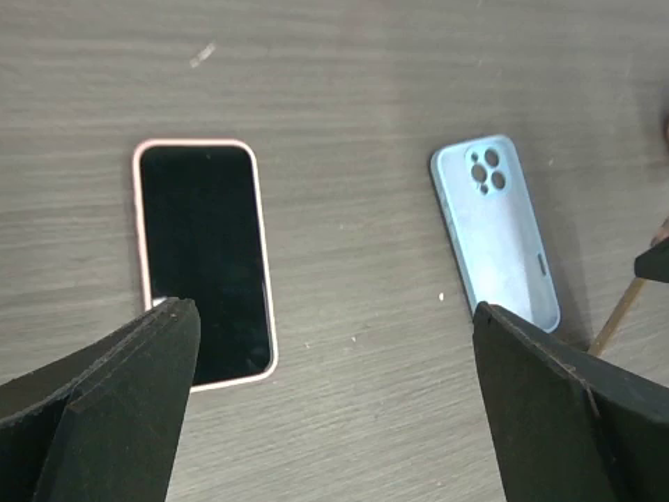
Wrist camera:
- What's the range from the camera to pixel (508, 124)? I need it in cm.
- About 46.4 centimetres from the camera.
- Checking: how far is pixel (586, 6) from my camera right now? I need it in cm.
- I'd estimate 53.0 centimetres.
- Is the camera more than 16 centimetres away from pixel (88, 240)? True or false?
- true
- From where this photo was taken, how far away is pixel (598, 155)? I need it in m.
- Maybe 0.509 metres.
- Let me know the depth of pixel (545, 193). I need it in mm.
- Around 473 millimetres.
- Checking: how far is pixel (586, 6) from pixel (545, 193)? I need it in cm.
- Looks like 21.0 centimetres.
